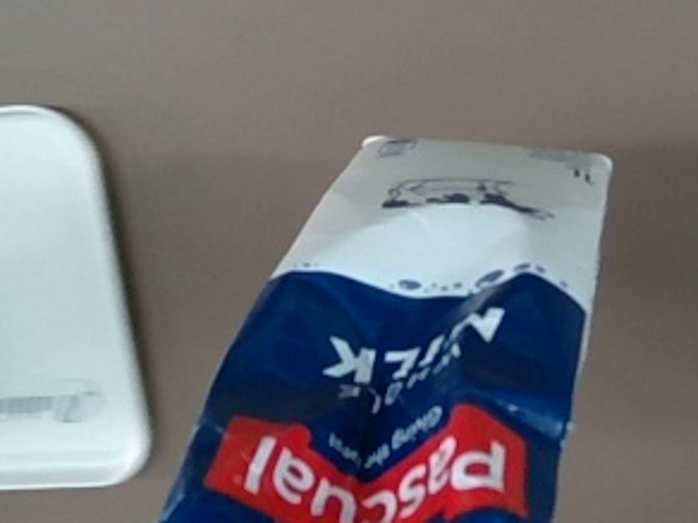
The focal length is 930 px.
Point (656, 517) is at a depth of 0.51 metres.
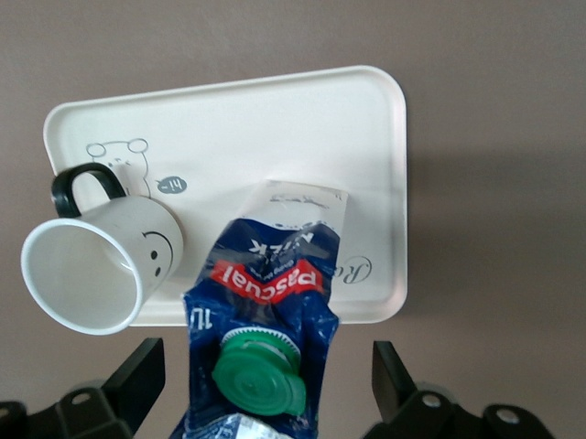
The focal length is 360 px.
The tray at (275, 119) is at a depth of 0.29 metres.
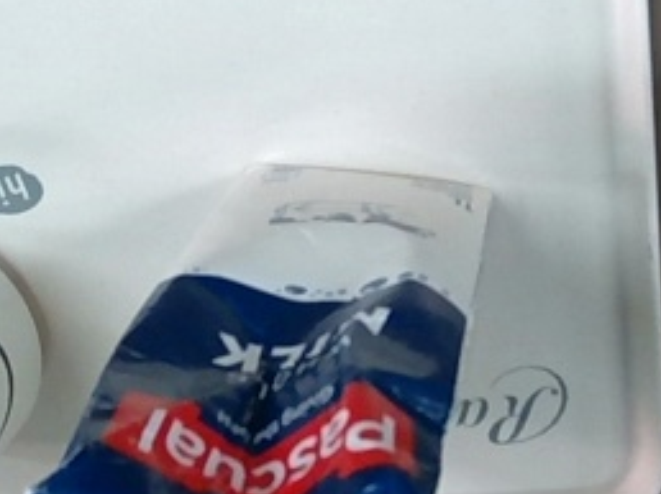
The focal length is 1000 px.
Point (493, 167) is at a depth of 0.30 metres.
